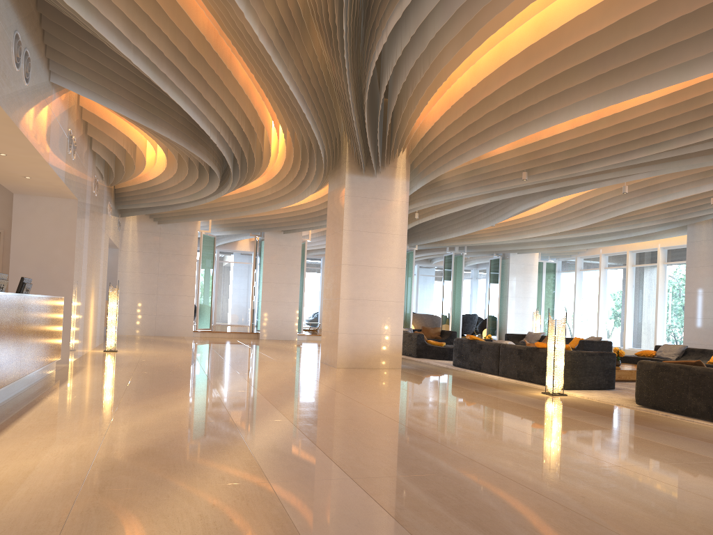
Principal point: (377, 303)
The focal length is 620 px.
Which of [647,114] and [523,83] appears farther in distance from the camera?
[647,114]

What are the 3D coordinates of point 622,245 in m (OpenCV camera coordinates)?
(8.34, -1.96, 21.02)

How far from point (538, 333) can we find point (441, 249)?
7102mm

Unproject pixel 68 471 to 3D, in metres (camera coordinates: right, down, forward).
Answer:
(-1.82, 0.99, 3.64)

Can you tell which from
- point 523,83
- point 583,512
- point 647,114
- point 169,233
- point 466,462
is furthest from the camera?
point 169,233

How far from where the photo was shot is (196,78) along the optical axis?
7.55 metres

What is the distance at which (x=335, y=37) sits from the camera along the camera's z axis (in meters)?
6.34

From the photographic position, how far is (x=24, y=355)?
6557 mm

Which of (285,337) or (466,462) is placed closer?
(466,462)

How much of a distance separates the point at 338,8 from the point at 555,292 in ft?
66.5

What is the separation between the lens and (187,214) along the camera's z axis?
18.1 m

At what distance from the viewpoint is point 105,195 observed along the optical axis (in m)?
13.9

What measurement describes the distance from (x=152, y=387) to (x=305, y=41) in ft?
14.3

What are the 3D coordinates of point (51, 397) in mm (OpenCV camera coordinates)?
(-3357, 968, 6344)

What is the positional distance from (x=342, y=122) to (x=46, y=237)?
5.08m

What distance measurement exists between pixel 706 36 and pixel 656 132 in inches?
110

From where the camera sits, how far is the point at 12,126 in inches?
227

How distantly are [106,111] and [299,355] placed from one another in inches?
248

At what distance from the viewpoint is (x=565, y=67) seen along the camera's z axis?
672 centimetres

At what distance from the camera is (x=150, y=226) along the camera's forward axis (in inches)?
762

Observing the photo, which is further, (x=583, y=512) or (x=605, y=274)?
(x=605, y=274)

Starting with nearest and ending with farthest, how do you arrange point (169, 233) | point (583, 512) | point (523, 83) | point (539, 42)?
point (583, 512) → point (539, 42) → point (523, 83) → point (169, 233)

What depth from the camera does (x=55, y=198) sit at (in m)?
9.67
